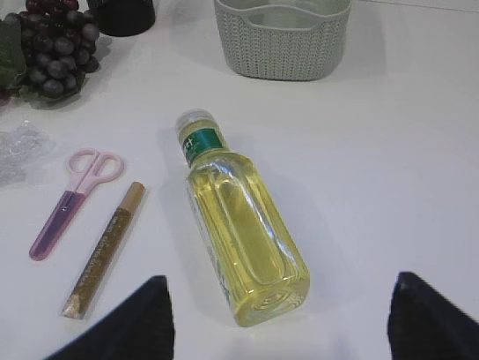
Query: What's the left/right, up/down, in/out move that gets the jaws onto the gold glue pen located at (77, 304) (cm)? Positive means right and up and forward.
Result: -15.0, -13.7, 16.9
Query: Tell me how much farther the gripper must advance to line up with the scissors located at (84, 178). [cm]
Result: 28.1
Query: How much lateral travel brings the tool tip in line with the bottle located at (262, 273) (cm)? Use signs: + is right.
Result: -0.9
Query: How far must the end effector move forward until its tips are level with the bottle located at (262, 273) (cm)?
Result: 15.6
